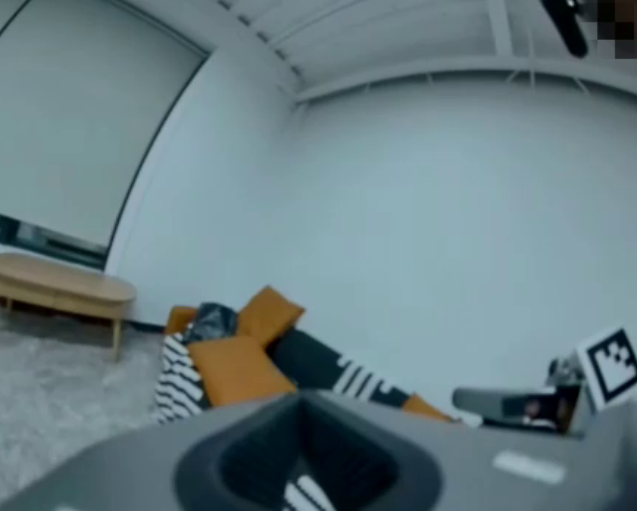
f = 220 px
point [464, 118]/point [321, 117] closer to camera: Point [464, 118]
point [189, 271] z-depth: 1.71 metres
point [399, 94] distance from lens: 1.62 metres
